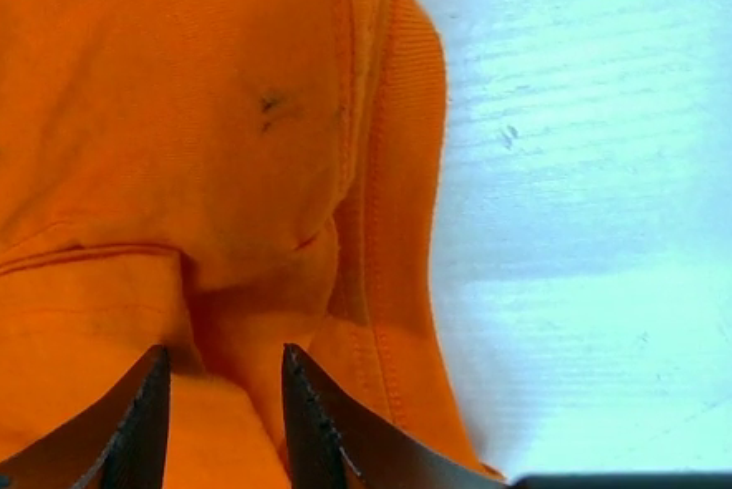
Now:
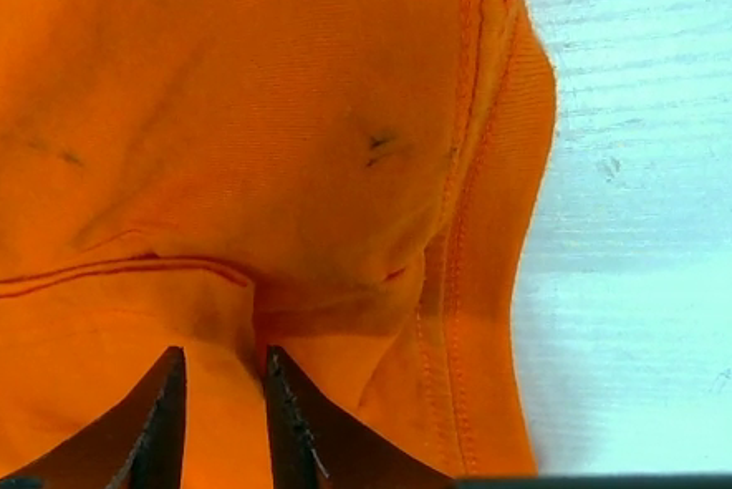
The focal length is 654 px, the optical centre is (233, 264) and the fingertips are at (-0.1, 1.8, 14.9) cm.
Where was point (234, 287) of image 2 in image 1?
[159, 272]
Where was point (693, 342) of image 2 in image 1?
[608, 307]
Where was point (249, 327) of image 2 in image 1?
[180, 314]
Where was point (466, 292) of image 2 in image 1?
[384, 267]
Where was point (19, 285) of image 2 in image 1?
out of view
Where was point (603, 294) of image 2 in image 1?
[518, 263]
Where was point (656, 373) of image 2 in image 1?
[579, 342]
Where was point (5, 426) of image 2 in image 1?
out of view
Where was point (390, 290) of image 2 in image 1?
[303, 260]
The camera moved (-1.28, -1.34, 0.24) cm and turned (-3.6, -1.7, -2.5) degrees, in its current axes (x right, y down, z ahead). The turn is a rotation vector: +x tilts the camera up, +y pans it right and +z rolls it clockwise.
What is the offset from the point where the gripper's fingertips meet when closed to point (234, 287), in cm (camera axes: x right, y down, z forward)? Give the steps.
Same point in image 1: (159, 272)
Lens distortion: small
With the camera's turn undone = (159, 272) rotated by (3.6, 1.7, 2.5) degrees = (179, 228)
Parallax in y = 228 - 287 = -59 px
Pixels from centre = 228 - 264 = -36 px
Depth = (focal length * move down - pixels from centre * move ahead) / parallax = (654 * (-1.34) - (-36) * 0.24) / (-59) = (-876.36 - (-8.64)) / (-59) = -867.72 / (-59) = 14.7 cm
Right of the camera = (x - centre x) * depth / focal length = (234 - 233) * 14.7 / 654 = 0.0 cm
Down from the camera = (y - centre y) * depth / focal length = (287 - 264) * 14.7 / 654 = 0.5 cm
From the fingertips = (right, down, depth) - fingertips = (0.0, 0.5, 14.7) - (-0.1, 1.8, 14.9) = (0.1, -1.3, -0.2) cm
Between the fingers? maybe
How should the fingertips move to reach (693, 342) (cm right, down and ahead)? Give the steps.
Same point in image 1: (608, 307)
Lens distortion: small
With the camera's turn undone = (608, 307) rotated by (3.6, 1.7, 2.5) degrees = (632, 283)
Parallax in x = 632 - 693 = -61 px
Pixels from centre = 632 - 233 = 399 px
Depth = (focal length * move right - pixels from centre * move ahead) / parallax = (654 * (-1.28) - 399 * 0.24) / (-61) = (-837.12 - 95.76) / (-61) = -932.88 / (-61) = 15.3 cm
Right of the camera: about 10.9 cm
Down from the camera: about 1.9 cm
From the fingertips = (right, down, depth) - fingertips = (10.9, 1.9, 15.3) - (-0.1, 1.8, 14.9) = (11.0, 0.1, 0.4) cm
Between the fingers? no
